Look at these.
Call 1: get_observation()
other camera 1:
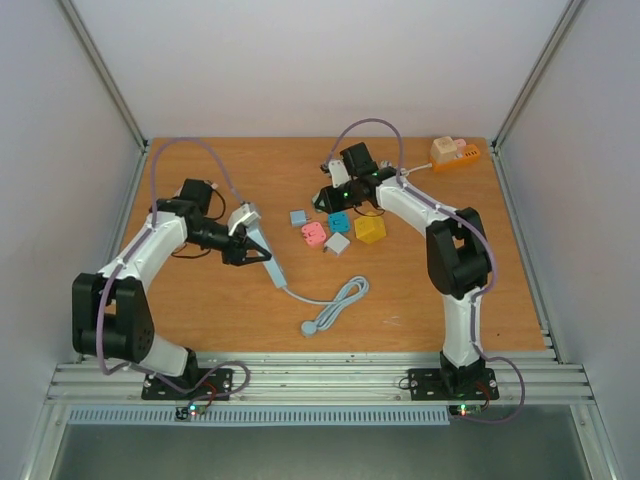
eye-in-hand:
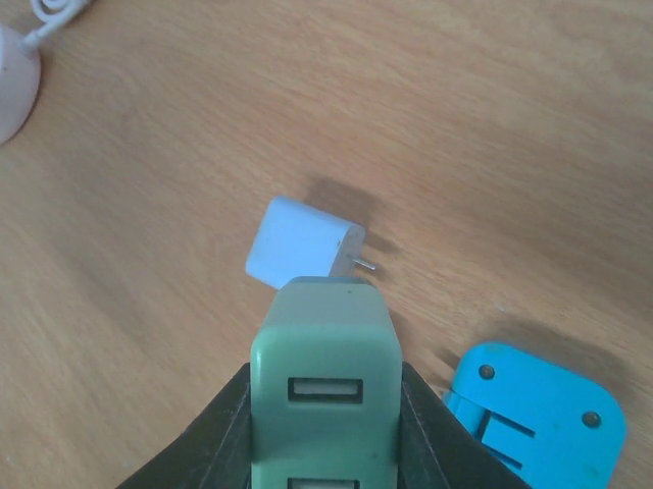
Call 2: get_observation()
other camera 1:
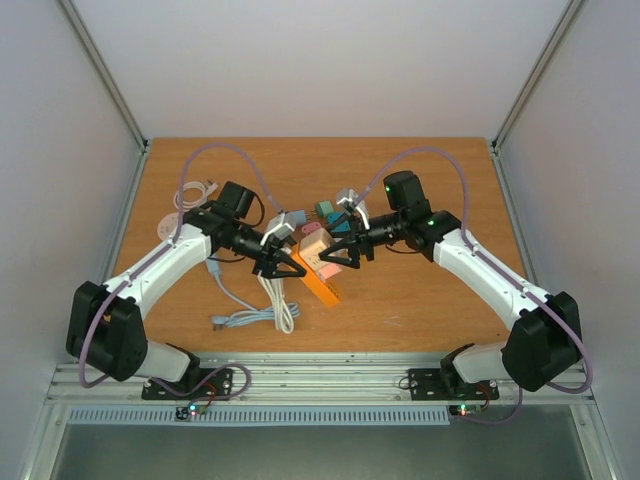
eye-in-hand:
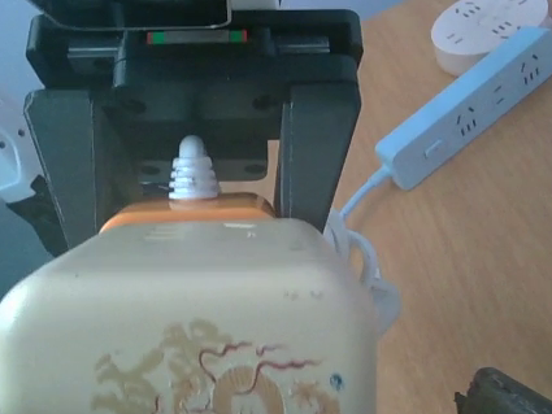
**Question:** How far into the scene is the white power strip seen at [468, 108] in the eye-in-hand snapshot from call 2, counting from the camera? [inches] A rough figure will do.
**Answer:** around 17 inches

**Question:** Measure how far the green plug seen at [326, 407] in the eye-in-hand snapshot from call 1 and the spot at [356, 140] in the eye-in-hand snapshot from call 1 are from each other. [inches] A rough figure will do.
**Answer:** around 6 inches

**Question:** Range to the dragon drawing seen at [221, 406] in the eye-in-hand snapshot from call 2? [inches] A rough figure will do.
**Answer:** around 3 inches

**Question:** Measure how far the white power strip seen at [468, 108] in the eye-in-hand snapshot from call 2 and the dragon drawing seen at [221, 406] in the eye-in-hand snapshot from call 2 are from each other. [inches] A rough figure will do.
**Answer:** around 16 inches

